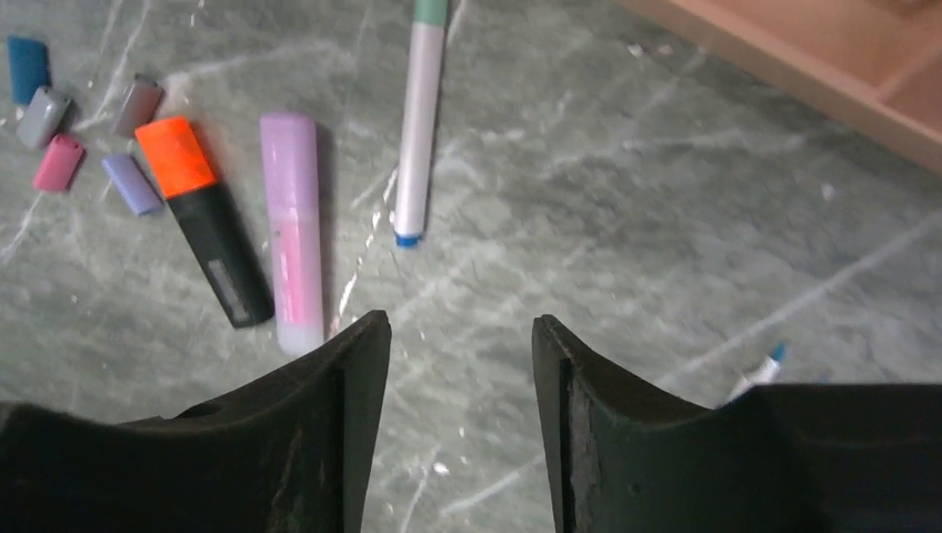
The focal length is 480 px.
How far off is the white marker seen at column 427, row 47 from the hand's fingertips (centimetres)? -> 11.2 cm.
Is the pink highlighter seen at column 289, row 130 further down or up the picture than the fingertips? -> Up.
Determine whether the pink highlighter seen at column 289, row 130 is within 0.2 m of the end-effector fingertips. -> Yes.
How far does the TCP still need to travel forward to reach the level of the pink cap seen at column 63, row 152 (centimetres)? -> 11.2 cm.
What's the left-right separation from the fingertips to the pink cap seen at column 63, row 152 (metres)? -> Left by 0.201 m.
